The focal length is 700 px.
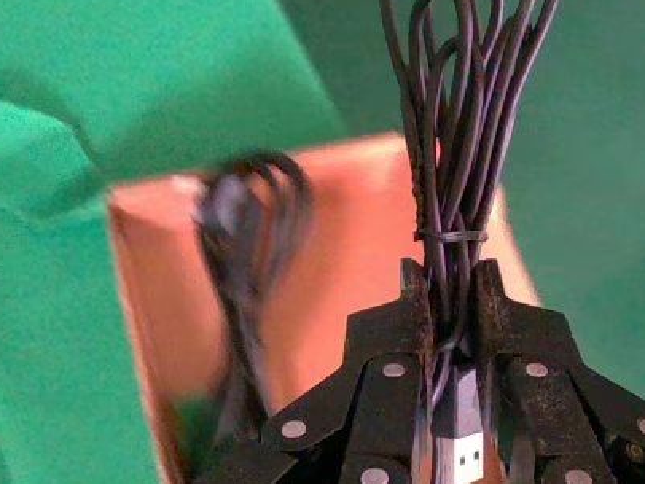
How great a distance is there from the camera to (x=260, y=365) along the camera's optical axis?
40.0cm

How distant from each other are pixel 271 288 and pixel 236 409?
2.97 inches

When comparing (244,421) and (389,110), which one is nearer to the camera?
(244,421)

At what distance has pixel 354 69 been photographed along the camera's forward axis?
523 millimetres

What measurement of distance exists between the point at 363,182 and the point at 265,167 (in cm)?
9.9

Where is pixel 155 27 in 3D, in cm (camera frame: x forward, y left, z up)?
(50.0, 11.3, 14.7)

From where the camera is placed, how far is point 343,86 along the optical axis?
0.51m

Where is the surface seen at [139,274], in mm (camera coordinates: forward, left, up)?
(417, 104, -19)

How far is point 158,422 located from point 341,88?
0.892 feet

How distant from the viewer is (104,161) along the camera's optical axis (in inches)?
17.58

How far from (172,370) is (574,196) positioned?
1.076ft

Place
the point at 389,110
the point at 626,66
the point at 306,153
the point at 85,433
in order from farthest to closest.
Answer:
the point at 626,66, the point at 389,110, the point at 306,153, the point at 85,433

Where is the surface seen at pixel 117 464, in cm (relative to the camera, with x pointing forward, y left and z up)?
(36.9, 10.5, -11.5)

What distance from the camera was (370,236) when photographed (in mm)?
453

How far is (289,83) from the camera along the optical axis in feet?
1.65

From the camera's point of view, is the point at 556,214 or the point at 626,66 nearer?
the point at 556,214

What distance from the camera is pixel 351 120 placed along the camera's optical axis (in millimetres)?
500

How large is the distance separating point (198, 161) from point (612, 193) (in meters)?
0.32

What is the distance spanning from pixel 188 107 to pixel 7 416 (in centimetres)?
22.0

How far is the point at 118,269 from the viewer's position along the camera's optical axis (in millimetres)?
392

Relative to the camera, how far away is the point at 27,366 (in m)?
0.38

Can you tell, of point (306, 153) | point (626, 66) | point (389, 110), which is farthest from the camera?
point (626, 66)
